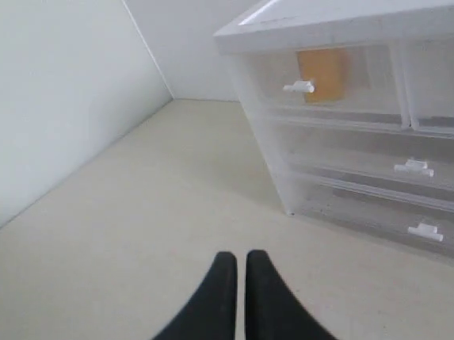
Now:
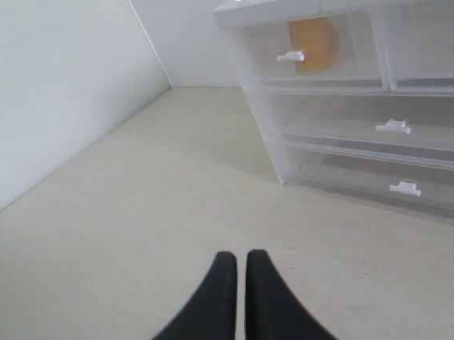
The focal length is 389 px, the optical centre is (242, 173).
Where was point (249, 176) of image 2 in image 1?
[253, 203]
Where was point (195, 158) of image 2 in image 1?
[196, 180]
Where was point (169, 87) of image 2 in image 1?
[171, 99]
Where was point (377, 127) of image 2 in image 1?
[396, 167]
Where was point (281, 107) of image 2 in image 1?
[288, 136]
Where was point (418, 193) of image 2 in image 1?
[440, 238]
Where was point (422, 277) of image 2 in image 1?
[446, 337]
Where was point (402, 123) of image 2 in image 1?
[424, 164]
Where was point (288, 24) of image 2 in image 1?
[297, 53]
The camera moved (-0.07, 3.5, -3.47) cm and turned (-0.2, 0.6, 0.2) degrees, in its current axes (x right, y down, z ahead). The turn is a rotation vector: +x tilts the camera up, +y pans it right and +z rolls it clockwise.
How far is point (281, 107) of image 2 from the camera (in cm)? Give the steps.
In image 1: (288, 136)
Lens distortion: small
Corrected for the turn = (288, 136) rotated by (0.2, -0.6, -0.2) degrees = (284, 135)
Shift in y = 135 − 107 = 28 px
Pixels from centre = 135 − 173 = -38 px
Depth = (focal length × move down − pixels from centre × move ahead) ÷ shift = (389 × 3.5 − (-38) × (-3.47)) ÷ 28 = (1361.5 − 131.86) ÷ 28 = 1229.64 ÷ 28 = 43.9 cm
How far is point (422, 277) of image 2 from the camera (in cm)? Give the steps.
In image 1: (446, 337)
Lens distortion: small
Corrected for the turn = (446, 337) rotated by (0.2, -0.6, -0.2) degrees = (441, 334)
Shift in y = 334 − 277 = 57 px
Pixels from centre = 334 − 173 = 161 px
Depth = (focal length × move down − pixels from centre × move ahead) ÷ shift = (389 × 3.5 − 161 × (-3.47)) ÷ 57 = (1361.5 − (-558.67)) ÷ 57 = 1920.17 ÷ 57 = 33.7 cm
